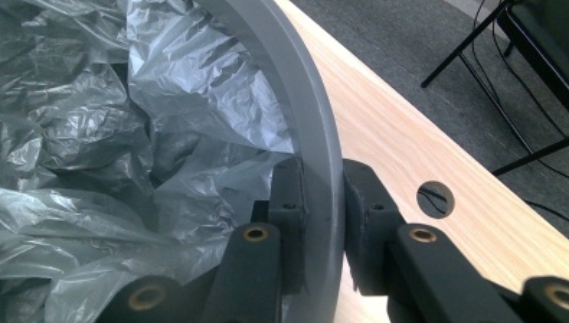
1. I need the actual distance from the bag @ (95, 137) to the point at (303, 90), not the on-screen one.
~145 mm
2. Compute the depth of the point at (489, 85) in camera coordinates.
1238 mm or so.
3. For this image, determine the depth of the bag @ (95, 137).
Its depth is about 188 mm.
4. Verify: the point at (530, 59) has smaller depth from the camera than the point at (175, 36).
no
5. What's the as-the-crow-flies distance from the point at (402, 163) to the point at (530, 59)?
730 mm or so.
6. Can you measure the point at (386, 322) to the point at (319, 212)?
About 318 mm, straight-line.
7. Is the point at (303, 90) less than 70 mm out from the lens?
no
